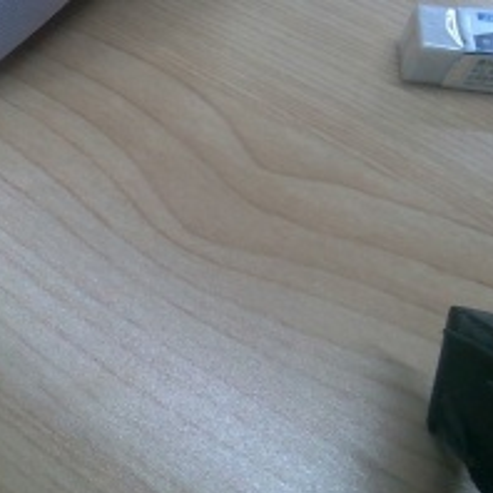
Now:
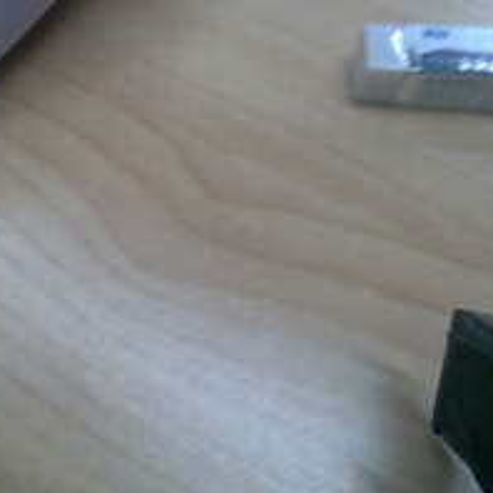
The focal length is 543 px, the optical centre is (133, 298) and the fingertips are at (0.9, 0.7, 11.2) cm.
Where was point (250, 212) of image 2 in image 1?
[300, 183]
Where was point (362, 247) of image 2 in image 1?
[412, 222]
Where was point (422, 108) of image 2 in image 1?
[471, 91]
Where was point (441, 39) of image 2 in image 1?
out of view
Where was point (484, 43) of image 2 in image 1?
out of view
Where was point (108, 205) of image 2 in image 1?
[156, 169]
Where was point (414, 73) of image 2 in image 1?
[467, 54]
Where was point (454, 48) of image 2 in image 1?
out of view
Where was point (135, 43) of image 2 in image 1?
[183, 14]
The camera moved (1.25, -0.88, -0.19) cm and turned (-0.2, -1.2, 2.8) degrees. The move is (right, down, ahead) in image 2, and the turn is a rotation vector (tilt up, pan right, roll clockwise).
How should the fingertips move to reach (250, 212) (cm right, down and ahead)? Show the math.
In image 1: (300, 183)
Lens distortion: small
Corrected for the turn = (300, 183) rotated by (0.2, 1.2, -2.8) degrees = (307, 172)
Shift in x = 307 - 250 = 57 px
Pixels from centre = 307 - 133 = 174 px
Depth = (focal length × move right - pixels from centre × move ahead) / shift = (543 × 1.25 - 174 × (-0.19)) / 57 = (678.75 - (-33.06)) / 57 = 711.81 / 57 = 12.5 cm
Right of the camera = (x - centre x) × depth / focal length = (250 - 133) × 12.5 / 543 = 2.7 cm
Down from the camera = (y - centre y) × depth / focal length = (212 - 298) × 12.5 / 543 = -2.0 cm
Offset = (right, down, depth) - fingertips = (2.7, -2.0, 12.5) - (0.9, 0.7, 11.2) = (1.8, -2.7, 1.3) cm
Is that point where the fingertips would close? no
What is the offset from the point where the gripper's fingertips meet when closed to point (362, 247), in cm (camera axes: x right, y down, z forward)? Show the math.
In image 1: (412, 222)
Lens distortion: small
Corrected for the turn = (412, 222) rotated by (0.2, 1.2, -2.8) degrees = (423, 205)
Shift in x = 423 - 362 = 61 px
Pixels from centre = 423 - 133 = 290 px
Depth = (focal length × move right - pixels from centre × move ahead) / shift = (543 × 1.25 - 290 × (-0.19)) / 61 = (678.75 - (-55.1)) / 61 = 733.85 / 61 = 12.0 cm
Right of the camera = (x - centre x) × depth / focal length = (362 - 133) × 12.0 / 543 = 5.1 cm
Down from the camera = (y - centre y) × depth / focal length = (247 - 298) × 12.0 / 543 = -1.1 cm
Offset = (right, down, depth) - fingertips = (5.1, -1.1, 12.0) - (0.9, 0.7, 11.2) = (4.2, -1.8, 0.8) cm
Is that point where the fingertips would close? maybe
